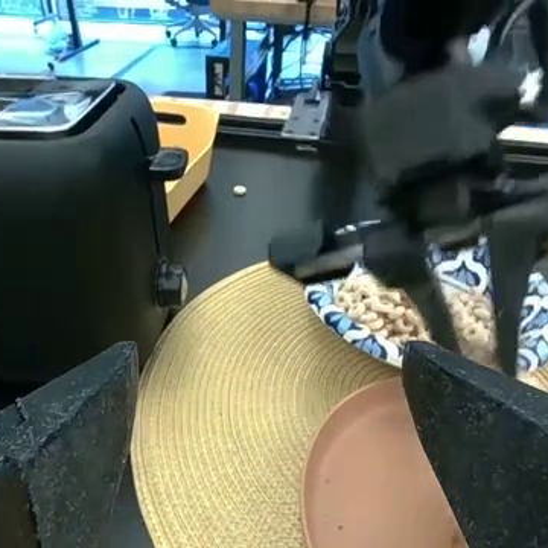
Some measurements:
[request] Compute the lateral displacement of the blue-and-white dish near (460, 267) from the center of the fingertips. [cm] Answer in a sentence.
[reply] Lining my fingers up with the blue-and-white dish near (460, 267) takes a sideways move of 18.8 centimetres to the right.
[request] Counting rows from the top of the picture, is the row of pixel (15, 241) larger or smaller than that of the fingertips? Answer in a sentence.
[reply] The row number is smaller for pixel (15, 241).
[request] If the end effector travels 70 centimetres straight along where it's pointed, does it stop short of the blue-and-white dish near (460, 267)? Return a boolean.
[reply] false
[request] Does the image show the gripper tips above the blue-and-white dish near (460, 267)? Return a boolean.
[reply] False.
